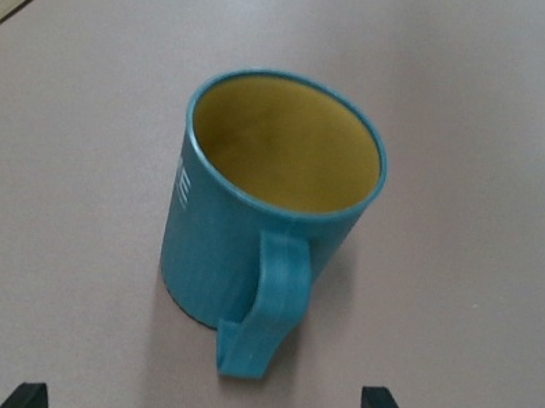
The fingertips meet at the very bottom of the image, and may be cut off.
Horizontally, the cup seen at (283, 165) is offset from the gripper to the right.
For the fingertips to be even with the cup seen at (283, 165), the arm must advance 0.094 m.
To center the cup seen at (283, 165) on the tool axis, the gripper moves 0.030 m to the right and 0.068 m up.
